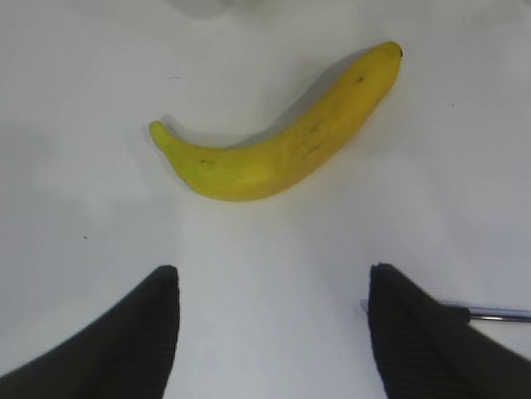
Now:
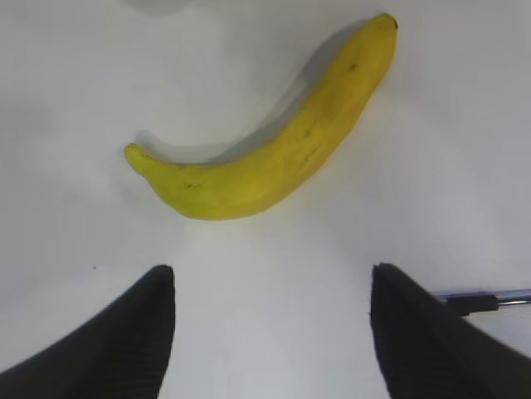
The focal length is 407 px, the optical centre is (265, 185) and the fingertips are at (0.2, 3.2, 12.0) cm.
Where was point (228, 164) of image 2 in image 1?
[240, 149]
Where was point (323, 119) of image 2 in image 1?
[330, 119]
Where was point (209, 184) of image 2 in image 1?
[221, 161]
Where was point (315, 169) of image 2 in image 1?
[317, 164]
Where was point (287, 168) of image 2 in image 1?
[292, 158]
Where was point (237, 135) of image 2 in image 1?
[251, 129]
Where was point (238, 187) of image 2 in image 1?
[247, 167]
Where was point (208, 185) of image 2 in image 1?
[220, 162]
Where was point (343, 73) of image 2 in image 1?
[352, 82]
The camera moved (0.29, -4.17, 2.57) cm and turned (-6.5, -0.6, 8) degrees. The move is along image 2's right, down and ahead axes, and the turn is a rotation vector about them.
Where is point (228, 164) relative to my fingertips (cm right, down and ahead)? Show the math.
In image 1: (240, 149)
Lens distortion: small
Without the rotation = (240, 149) rotated by (6.5, 0.6, -8) degrees = (236, 106)
Disparity in y = 106 - 164 = -58 px
Pixels from centre = 106 - 185 = -79 px
Depth = (focal length * move down - pixels from centre * move ahead) / disparity = (407 * (-4.17) - (-79) * 2.57) / (-58) = (-1697.19 - (-203.03)) / (-58) = -1494.16 / (-58) = 25.8 cm
Right of the camera = (x - centre x) * depth / focal length = (228 - 265) * 25.8 / 407 = -2.3 cm
Down from the camera = (y - centre y) * depth / focal length = (164 - 185) * 25.8 / 407 = -1.3 cm
From the fingertips = (right, down, depth) - fingertips = (-2.3, -1.3, 25.8) - (0.2, 3.2, 12.0) = (-2.5, -4.5, 13.8) cm
Would the fingertips close on that exact spot? no
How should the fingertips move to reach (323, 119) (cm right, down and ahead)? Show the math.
In image 1: (330, 119)
Lens distortion: small
Without the rotation = (330, 119) rotated by (6.5, 0.6, -8) degrees = (323, 61)
Disparity in y = 61 - 119 = -58 px
Pixels from centre = 61 - 185 = -124 px
Depth = (focal length * move down - pixels from centre * move ahead) / disparity = (407 * (-4.17) - (-124) * 2.57) / (-58) = (-1697.19 - (-318.68)) / (-58) = -1378.51 / (-58) = 23.8 cm
Right of the camera = (x - centre x) * depth / focal length = (323 - 265) * 23.8 / 407 = 3.4 cm
Down from the camera = (y - centre y) * depth / focal length = (119 - 185) * 23.8 / 407 = -3.9 cm
From the fingertips = (right, down, depth) - fingertips = (3.4, -3.9, 23.8) - (0.2, 3.2, 12.0) = (3.2, -7.1, 11.8) cm
Would the fingertips close on that exact spot? no
